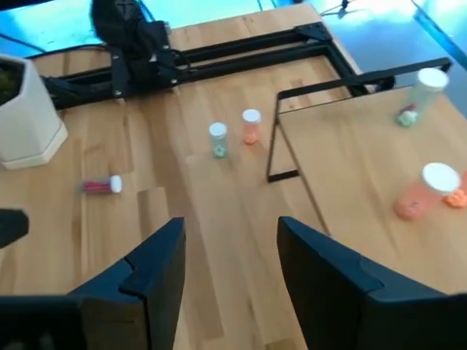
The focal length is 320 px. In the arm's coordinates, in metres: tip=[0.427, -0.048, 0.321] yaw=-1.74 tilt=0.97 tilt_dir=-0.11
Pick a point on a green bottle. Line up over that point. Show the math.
Green bottle: at (418, 99)
Where the gripper would land: (239, 344)
Offset right in the image ~ 0.196 m
Offset up in the image ~ 0.201 m
Image right, in the arm's axes = (cos(yaw), sin(yaw)) = (cos(-1.74), sin(-1.74)) = (-0.168, -0.986)
Image up, in the arm's axes = (-sin(yaw), cos(yaw)) = (0.986, -0.168)
Move = offset right * image right + offset up * image up = 0.196 * (-0.168, -0.986) + 0.201 * (0.986, -0.168) = (0.165, -0.227) m
Target = tip + move = (0.427, -0.048) + (0.165, -0.227) = (0.592, -0.275) m
Length of the move = sqrt(0.165**2 + (-0.227)**2) = 0.281 m
Lined up before moving (within 0.02 m)? 0.281 >= 0.02, so no
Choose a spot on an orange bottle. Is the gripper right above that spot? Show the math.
Orange bottle: at (252, 128)
Where the gripper would land: (239, 344)
Offset right in the image ~ 0.036 m
Offset up in the image ~ 0.297 m
Image right, in the arm's axes = (cos(yaw), sin(yaw)) = (cos(-1.74), sin(-1.74)) = (-0.168, -0.986)
Image up, in the arm's axes = (-sin(yaw), cos(yaw)) = (0.986, -0.168)
Move = offset right * image right + offset up * image up = 0.036 * (-0.168, -0.986) + 0.297 * (0.986, -0.168) = (0.287, -0.085) m
Target = tip + move = (0.427, -0.048) + (0.287, -0.085) = (0.714, -0.133) m
Length of the move = sqrt(0.287**2 + (-0.085)**2) = 0.299 m
Lined up (within 0.02 m)? 0.299 >= 0.02, so no
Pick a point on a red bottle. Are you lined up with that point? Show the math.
Red bottle: at (99, 185)
Where the gripper would land: (239, 344)
Offset right in the image ~ -0.205 m
Offset up in the image ~ 0.220 m
Image right, in the arm's axes = (cos(yaw), sin(yaw)) = (cos(-1.74), sin(-1.74)) = (-0.168, -0.986)
Image up, in the arm's axes = (-sin(yaw), cos(yaw)) = (0.986, -0.168)
Move = offset right * image right + offset up * image up = -0.205 * (-0.168, -0.986) + 0.220 * (0.986, -0.168) = (0.251, 0.165) m
Target = tip + move = (0.427, -0.048) + (0.251, 0.165) = (0.678, 0.117) m
Length of the move = sqrt(0.251**2 + 0.165**2) = 0.300 m
Lined up (within 0.02 m)? 0.300 >= 0.02, so no
